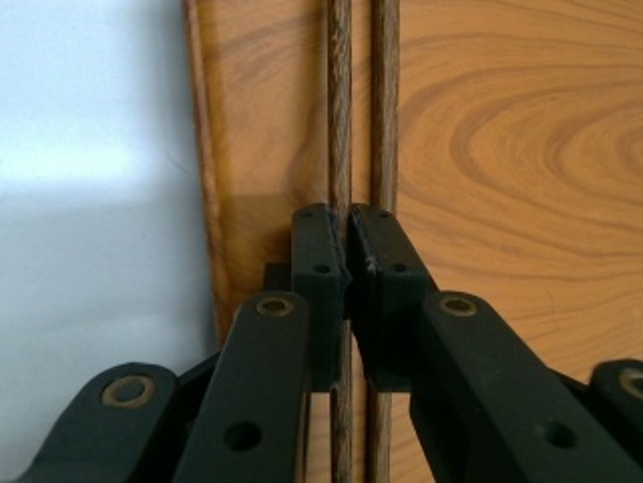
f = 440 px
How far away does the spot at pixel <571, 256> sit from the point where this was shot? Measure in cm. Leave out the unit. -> 16.3
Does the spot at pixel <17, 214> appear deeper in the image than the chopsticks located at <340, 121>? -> No
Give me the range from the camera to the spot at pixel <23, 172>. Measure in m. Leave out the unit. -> 0.083
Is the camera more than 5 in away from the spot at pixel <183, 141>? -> No
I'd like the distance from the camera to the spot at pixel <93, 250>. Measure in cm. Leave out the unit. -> 9.0
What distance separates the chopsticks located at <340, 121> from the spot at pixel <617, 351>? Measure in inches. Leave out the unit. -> 6.3
